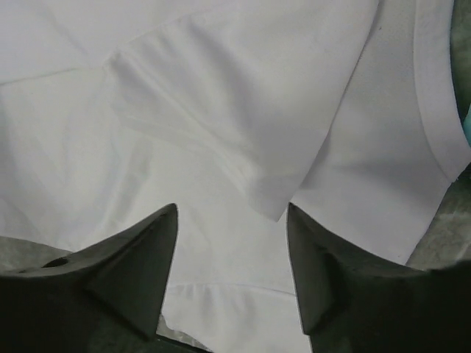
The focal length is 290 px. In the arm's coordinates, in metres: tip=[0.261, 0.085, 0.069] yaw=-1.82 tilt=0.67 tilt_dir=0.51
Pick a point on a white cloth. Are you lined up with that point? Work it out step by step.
White cloth: pixel (84, 173)
Going straight down, the gripper lands at: (276, 172)
Error right in the image ≈ -0.216 m
Error up in the image ≈ -0.042 m
Image right, in the arm's axes = (cos(yaw), sin(yaw)) = (cos(-1.82), sin(-1.82)) = (-0.247, -0.969)
Image up, in the arm's axes = (-sin(yaw), cos(yaw)) = (0.969, -0.247)
Move = error right × image right + error up × image up = -0.216 × (-0.247, -0.969) + (-0.042) × (0.969, -0.247) = (0.013, 0.220) m
Goal = tip + move = (0.261, 0.085) + (0.013, 0.220) = (0.274, 0.305) m
Length of the move = √(0.013² + 0.220²) = 0.220 m
Lined up (within 0.02 m)? 0.220 ≥ 0.02, so no
